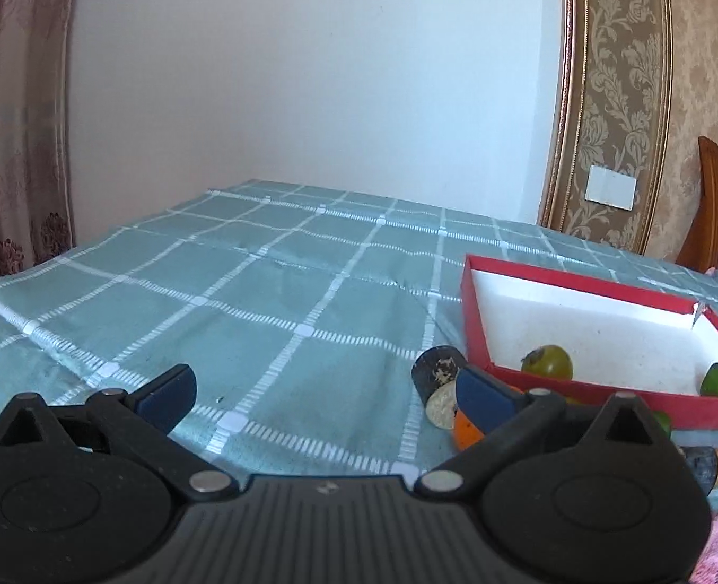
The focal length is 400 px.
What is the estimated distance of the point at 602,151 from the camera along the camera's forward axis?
771 millimetres

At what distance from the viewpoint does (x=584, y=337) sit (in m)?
0.299

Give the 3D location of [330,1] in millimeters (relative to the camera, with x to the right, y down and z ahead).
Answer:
(-49, -629, 688)

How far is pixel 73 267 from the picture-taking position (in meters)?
0.299

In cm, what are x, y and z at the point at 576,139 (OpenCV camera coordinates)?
(50.1, -33.4, 75.1)

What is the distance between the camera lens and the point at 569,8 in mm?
616

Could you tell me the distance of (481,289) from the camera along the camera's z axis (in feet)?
1.171

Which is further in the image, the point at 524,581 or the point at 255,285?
the point at 255,285

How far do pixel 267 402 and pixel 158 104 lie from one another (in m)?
0.835

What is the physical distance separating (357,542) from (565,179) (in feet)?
3.032

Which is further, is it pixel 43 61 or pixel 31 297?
pixel 43 61

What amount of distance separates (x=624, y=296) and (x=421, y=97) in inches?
25.11

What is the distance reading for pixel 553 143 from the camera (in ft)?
2.488

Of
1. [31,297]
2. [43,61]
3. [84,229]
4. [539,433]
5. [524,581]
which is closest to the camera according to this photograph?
[524,581]

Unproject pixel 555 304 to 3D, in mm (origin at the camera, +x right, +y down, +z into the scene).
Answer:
(191, 14, 349)

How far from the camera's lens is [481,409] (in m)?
0.118

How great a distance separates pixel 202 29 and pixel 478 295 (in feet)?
2.656

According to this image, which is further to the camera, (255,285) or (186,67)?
(186,67)

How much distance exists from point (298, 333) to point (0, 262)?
33.35 inches

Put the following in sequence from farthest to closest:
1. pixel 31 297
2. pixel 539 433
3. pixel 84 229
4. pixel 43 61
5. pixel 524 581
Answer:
pixel 84 229
pixel 43 61
pixel 31 297
pixel 539 433
pixel 524 581

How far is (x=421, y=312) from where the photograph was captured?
31.5 cm

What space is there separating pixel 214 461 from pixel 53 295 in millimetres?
214

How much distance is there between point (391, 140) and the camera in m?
0.827
